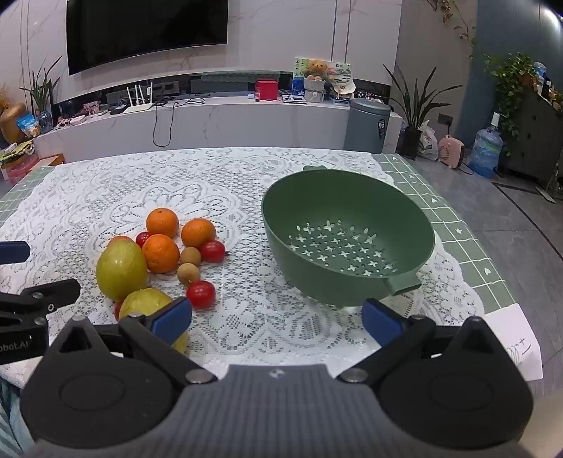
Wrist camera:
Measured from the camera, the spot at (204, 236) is 31.3cm away.
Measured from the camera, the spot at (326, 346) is 24.3cm away.
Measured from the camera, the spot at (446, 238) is 38.4cm away.
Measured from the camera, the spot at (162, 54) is 134.5cm away.
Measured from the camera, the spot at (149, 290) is 21.4cm away.
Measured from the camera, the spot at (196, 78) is 154.7cm away.
